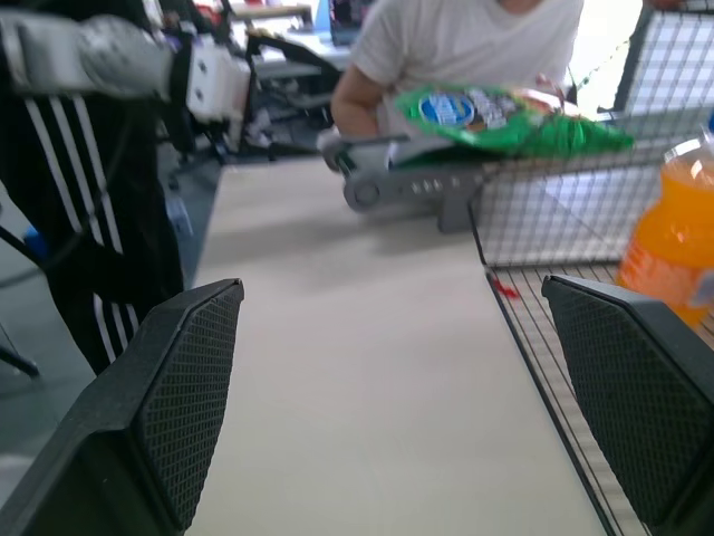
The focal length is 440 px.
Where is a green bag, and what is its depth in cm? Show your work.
Pixel: (514, 122)
Opposite edges: (398, 107), (627, 134)
Size in the image = √((627 - 398)² + (134 - 107)²) = 231 px
Physical size ≈ 23.0 cm
Distance from the camera = focal length · physical size / size in the image = 440 · 23.0 / 231 = 43.8 cm
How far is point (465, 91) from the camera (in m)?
0.44
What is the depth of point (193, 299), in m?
0.08
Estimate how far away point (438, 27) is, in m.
0.79
